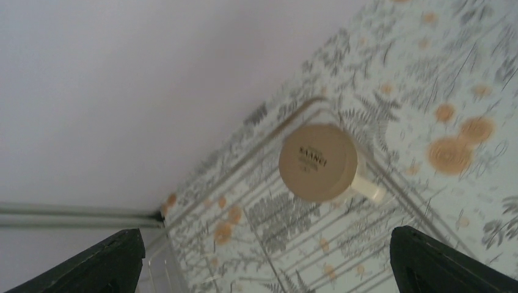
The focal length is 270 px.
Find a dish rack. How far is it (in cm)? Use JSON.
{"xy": [254, 240], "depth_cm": 43.4}
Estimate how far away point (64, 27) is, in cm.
26.7
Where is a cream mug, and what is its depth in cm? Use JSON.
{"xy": [322, 168], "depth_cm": 29.1}
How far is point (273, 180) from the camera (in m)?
0.443
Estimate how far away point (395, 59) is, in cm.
38.5
